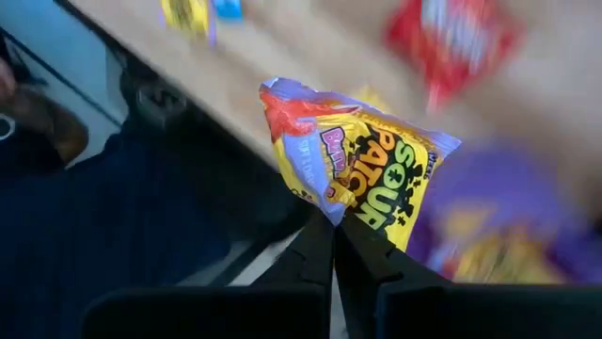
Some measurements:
Query: If you moved straight from the lens to each object at the same pace, which trip, to the yellow candy packet at [360, 159] or the small red candy packet at [454, 36], would be slower?
[a] the yellow candy packet
[b] the small red candy packet
Result: b
Query: If this photo were mirrored horizontally, would the yellow candy packet at [360, 159] appear to the right or left of the small red candy packet at [454, 36]?
[a] right
[b] left
Result: a
Query: Suppose the small red candy packet at [454, 36] stays put and the yellow candy packet at [360, 159] gets nudged toward it. Seen from the camera, does the yellow candy packet at [360, 159] slide right or left?
[a] right
[b] left
Result: a
